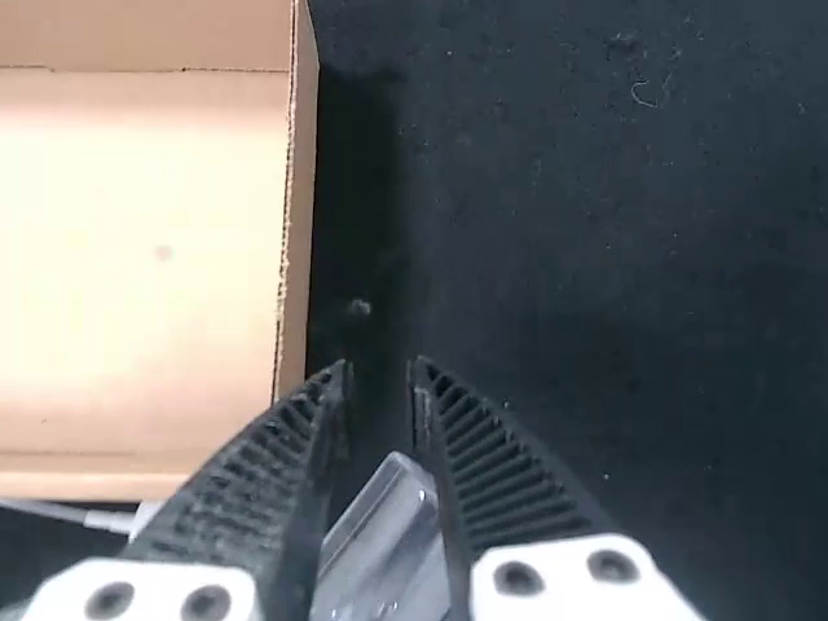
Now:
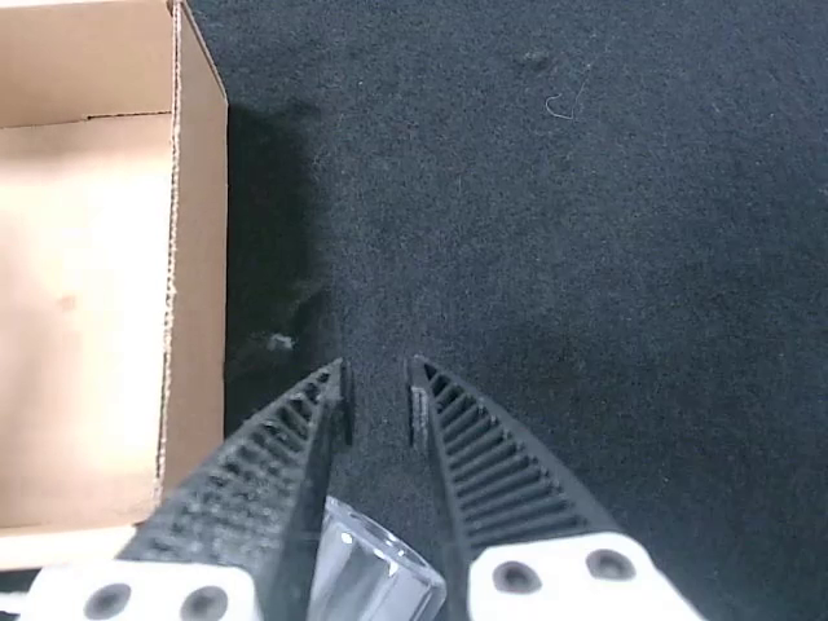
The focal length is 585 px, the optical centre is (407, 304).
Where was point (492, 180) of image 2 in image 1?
[571, 164]
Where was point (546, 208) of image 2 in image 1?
[621, 197]
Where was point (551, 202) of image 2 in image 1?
[627, 191]
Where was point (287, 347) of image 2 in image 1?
[367, 312]
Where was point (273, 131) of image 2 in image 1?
[361, 96]
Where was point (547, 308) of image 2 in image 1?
[612, 295]
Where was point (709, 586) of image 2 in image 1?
[731, 559]
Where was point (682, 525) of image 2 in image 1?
[714, 504]
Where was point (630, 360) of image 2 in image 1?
[686, 351]
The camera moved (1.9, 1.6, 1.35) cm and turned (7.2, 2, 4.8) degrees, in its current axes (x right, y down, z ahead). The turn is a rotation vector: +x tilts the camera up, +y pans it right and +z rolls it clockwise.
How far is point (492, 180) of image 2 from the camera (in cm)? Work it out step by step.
Same point in image 1: (571, 164)
Lens distortion: small
Without the rotation = (571, 164) rotated by (-7.2, -2, -4.8) degrees = (537, 229)
Parallax in y = 229 - 180 = 49 px
Pixels from centre = 229 - 304 = -75 px
Depth = (focal length * move down - pixels from centre * move ahead) / parallax = (585 * 1.6 - (-75) * 1.35) / 49 = (936 - (-101.25)) / 49 = 1037.25 / 49 = 21.2 cm
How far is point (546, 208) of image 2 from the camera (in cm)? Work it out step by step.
Same point in image 1: (621, 197)
Lens distortion: small
Without the rotation = (621, 197) rotated by (-7.2, -2, -4.8) degrees = (588, 256)
Parallax in y = 256 - 208 = 48 px
Pixels from centre = 256 - 304 = -48 px
Depth = (focal length * move down - pixels from centre * move ahead) / parallax = (585 * 1.6 - (-48) * 1.35) / 48 = (936 - (-64.8)) / 48 = 1000.8 / 48 = 20.8 cm
